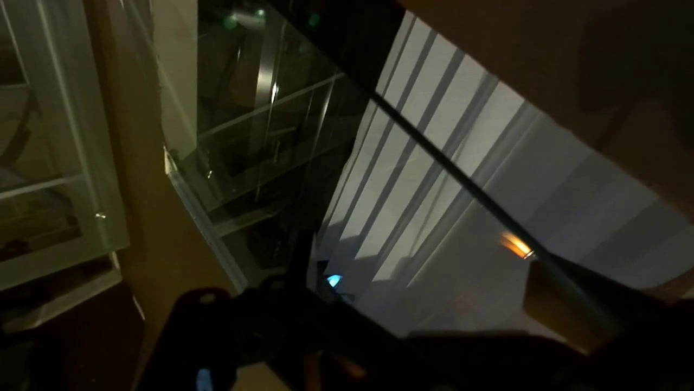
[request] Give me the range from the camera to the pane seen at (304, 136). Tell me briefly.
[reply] Somewhere near 477 mm.
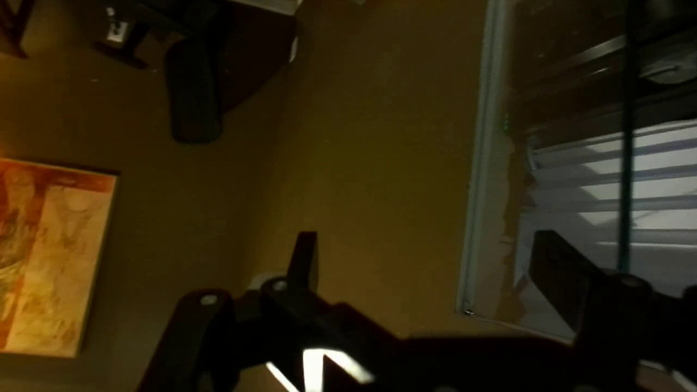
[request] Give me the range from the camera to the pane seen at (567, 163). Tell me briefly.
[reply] Somewhere near 613 mm.
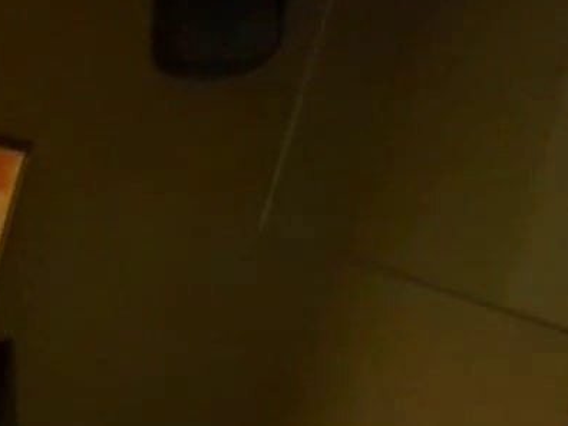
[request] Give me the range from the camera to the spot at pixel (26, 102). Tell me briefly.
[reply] Somewhere near 2251 mm.
